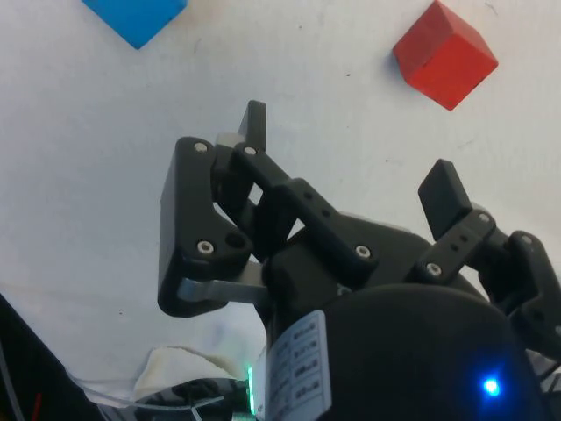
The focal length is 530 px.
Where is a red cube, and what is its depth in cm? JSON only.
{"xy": [444, 59], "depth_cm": 38.3}
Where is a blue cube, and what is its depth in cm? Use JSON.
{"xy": [137, 19], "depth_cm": 35.0}
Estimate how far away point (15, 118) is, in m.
0.46
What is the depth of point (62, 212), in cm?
54.1
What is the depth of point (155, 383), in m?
0.78
